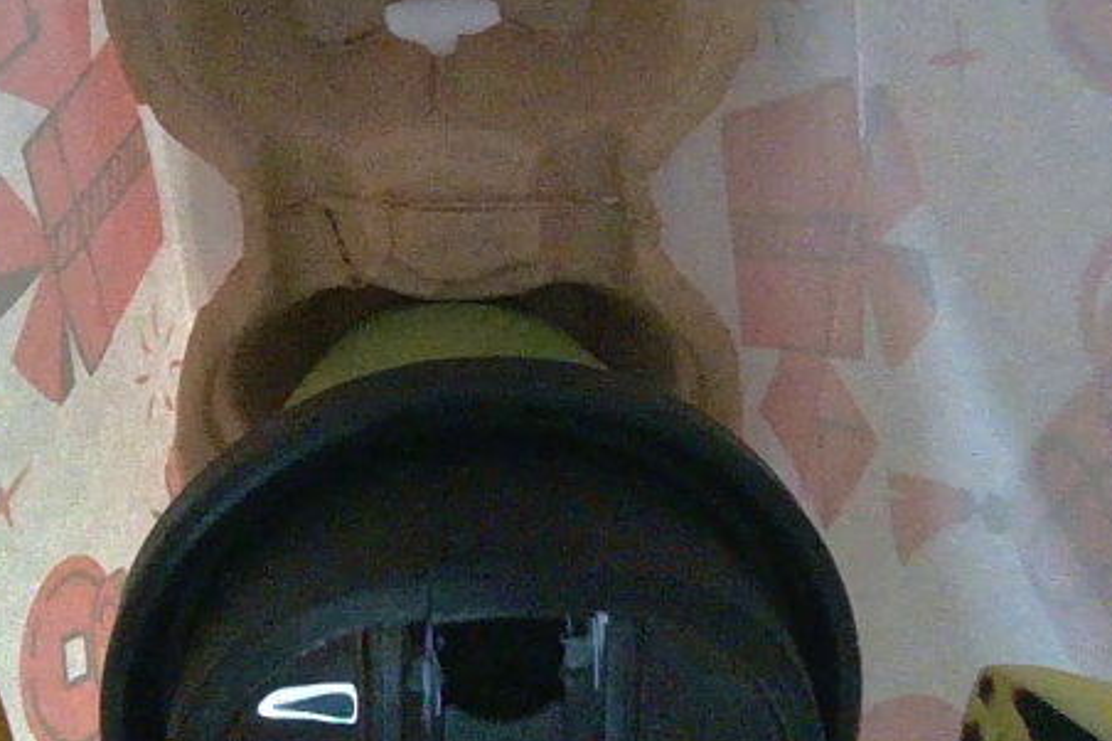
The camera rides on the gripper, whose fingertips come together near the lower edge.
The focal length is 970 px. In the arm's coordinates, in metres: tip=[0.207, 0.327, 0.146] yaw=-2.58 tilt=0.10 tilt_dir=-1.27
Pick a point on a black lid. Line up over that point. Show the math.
Black lid: at (483, 656)
Where the gripper would land: (483, 706)
Offset right in the picture ≈ 0.000 m
Offset up in the picture ≈ 0.007 m
Picture right, in the arm's axes = (cos(yaw), sin(yaw)) = (cos(-2.58), sin(-2.58)) = (-0.846, -0.533)
Picture up, in the arm's axes = (-sin(yaw), cos(yaw)) = (0.533, -0.846)
Move = offset right × picture right + offset up × picture up = 0.000 × (-0.846, -0.533) + 0.007 × (0.533, -0.846) = (0.004, -0.006) m
Goal = tip + move = (0.207, 0.327) + (0.004, -0.006) = (0.211, 0.321) m
Distance to move = √(0.004² + (-0.006)²) = 0.007 m
Lined up before the move (within 0.02 m)? 0.007 < 0.02, so yes
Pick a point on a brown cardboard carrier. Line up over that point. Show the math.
Brown cardboard carrier: at (399, 176)
Where the gripper would land: (483, 706)
Offset right in the picture ≈ -0.011 m
Offset up in the picture ≈ 0.037 m
Picture right, in the arm's axes = (cos(yaw), sin(yaw)) = (cos(-2.58), sin(-2.58)) = (-0.846, -0.533)
Picture up, in the arm's axes = (-sin(yaw), cos(yaw)) = (0.533, -0.846)
Move = offset right × picture right + offset up × picture up = -0.011 × (-0.846, -0.533) + 0.037 × (0.533, -0.846) = (0.029, -0.025) m
Goal = tip + move = (0.207, 0.327) + (0.029, -0.025) = (0.236, 0.302) m
Distance to move = √(0.029² + (-0.025)²) = 0.038 m
Lined up before the move (within 0.02 m)? 0.038 ≥ 0.02, so no
